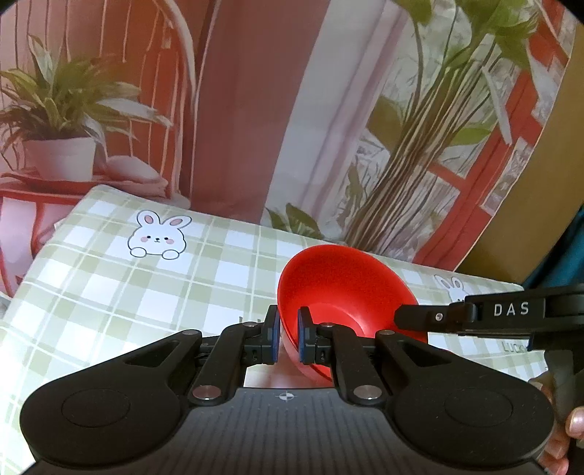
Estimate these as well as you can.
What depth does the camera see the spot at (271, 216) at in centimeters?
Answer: 40.0 centimetres
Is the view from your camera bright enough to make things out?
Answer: Yes, the scene is well lit and most things are easy to make out.
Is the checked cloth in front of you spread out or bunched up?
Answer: Spread out flat
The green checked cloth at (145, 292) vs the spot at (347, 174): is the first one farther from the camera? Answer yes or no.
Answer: no
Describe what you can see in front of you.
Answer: A red, rounded object sits just beyond my black gripper on a pale green checked cloth with white rabbit designs. Behind the cloth is a brownish-pink surface, with leafy plants at the upper left and upper right. Part of a hand is visible at the right edge.
